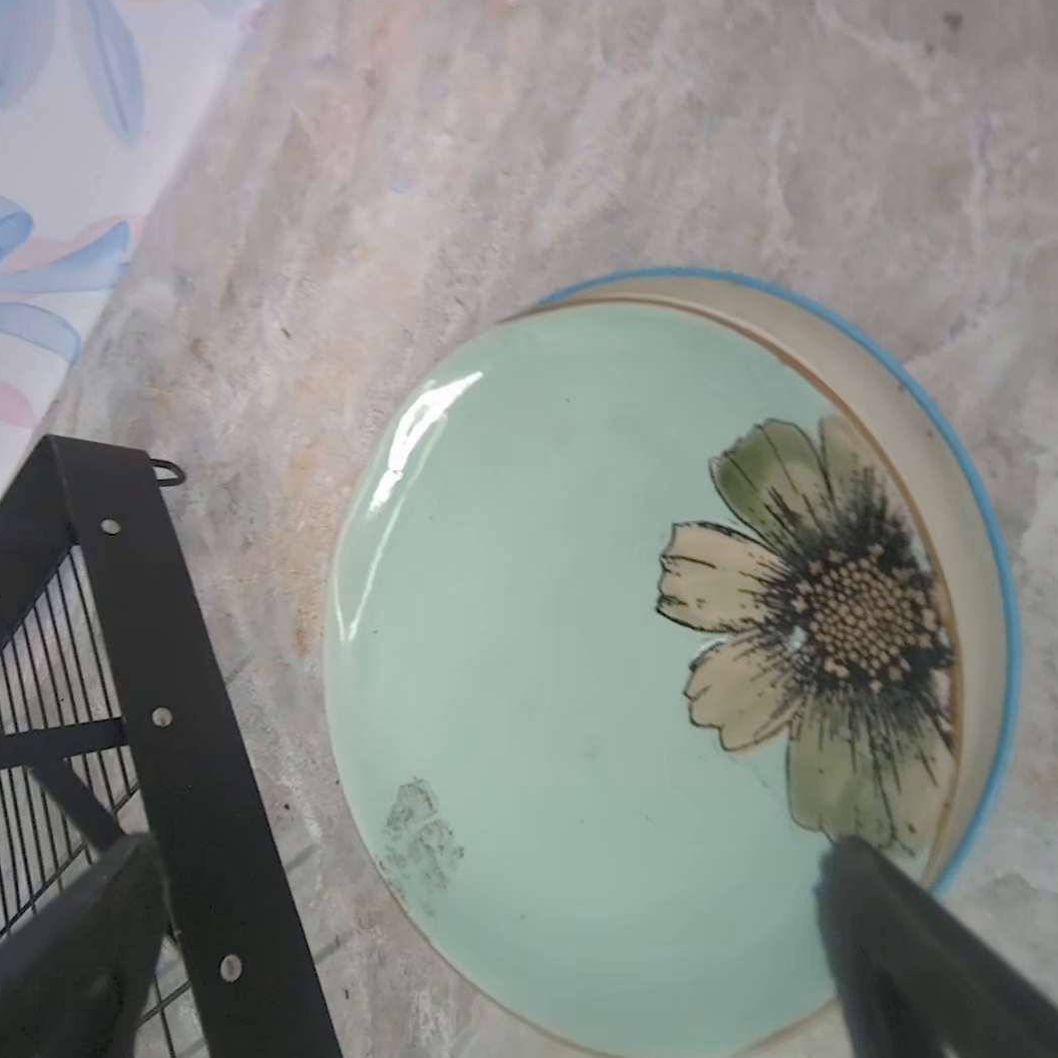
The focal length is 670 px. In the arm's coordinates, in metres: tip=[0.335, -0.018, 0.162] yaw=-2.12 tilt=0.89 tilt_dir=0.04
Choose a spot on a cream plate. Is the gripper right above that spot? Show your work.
Cream plate: at (923, 473)
Where the gripper would land: (722, 764)
Offset right in the picture ≈ 0.058 m
Offset up in the picture ≈ 0.067 m
Picture right, in the arm's axes = (cos(yaw), sin(yaw)) = (cos(-2.12), sin(-2.12)) = (-0.522, -0.853)
Picture up, in the arm's axes = (-sin(yaw), cos(yaw)) = (0.853, -0.522)
Move = offset right × picture right + offset up × picture up = 0.058 × (-0.522, -0.853) + 0.067 × (0.853, -0.522) = (0.027, -0.084) m
Goal = tip + move = (0.335, -0.018) + (0.027, -0.084) = (0.362, -0.102) m
Length of the move = √(0.027² + (-0.084)²) = 0.088 m
Lined up (within 0.02 m)? 0.088 ≥ 0.02, so no
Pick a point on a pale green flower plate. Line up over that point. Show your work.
Pale green flower plate: at (551, 671)
Where the gripper would land: (722, 764)
Offset right in the picture ≈ -0.057 m
Offset up in the picture ≈ 0.024 m
Picture right, in the arm's axes = (cos(yaw), sin(yaw)) = (cos(-2.12), sin(-2.12)) = (-0.522, -0.853)
Picture up, in the arm's axes = (-sin(yaw), cos(yaw)) = (0.853, -0.522)
Move = offset right × picture right + offset up × picture up = -0.057 × (-0.522, -0.853) + 0.024 × (0.853, -0.522) = (0.050, 0.036) m
Goal = tip + move = (0.335, -0.018) + (0.050, 0.036) = (0.385, 0.018) m
Length of the move = √(0.050² + 0.036²) = 0.062 m
Lined up to begin with (within 0.02 m)? 0.062 ≥ 0.02, so no
